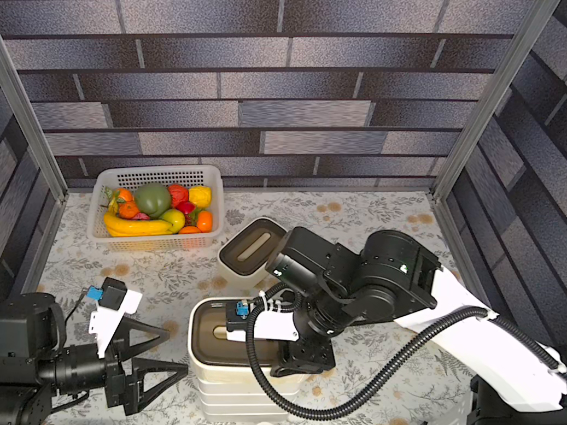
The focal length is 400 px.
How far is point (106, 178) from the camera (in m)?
1.14
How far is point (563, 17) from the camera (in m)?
0.81
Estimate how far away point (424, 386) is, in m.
0.86
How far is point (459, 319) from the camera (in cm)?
37.9
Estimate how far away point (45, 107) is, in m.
1.05
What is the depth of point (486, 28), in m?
0.90
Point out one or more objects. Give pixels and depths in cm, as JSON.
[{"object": "yellow toy pepper", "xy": [199, 195], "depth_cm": 113.7}, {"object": "orange toy fruit", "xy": [205, 220], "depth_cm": 108.9}, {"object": "white plastic fruit basket", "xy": [209, 175], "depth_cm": 115.4}, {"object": "yellow-green toy lemon", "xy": [175, 217], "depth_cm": 104.4}, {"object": "red toy pepper", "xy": [179, 194], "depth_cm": 113.4}, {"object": "yellow toy banana", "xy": [117, 226], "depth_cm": 101.4}]
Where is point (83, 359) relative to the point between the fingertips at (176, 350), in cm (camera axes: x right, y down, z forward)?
-10.6, -1.1, -6.7
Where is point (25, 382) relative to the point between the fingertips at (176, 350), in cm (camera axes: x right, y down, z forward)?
-15.3, -0.1, -11.5
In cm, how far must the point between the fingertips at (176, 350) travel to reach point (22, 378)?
19.5
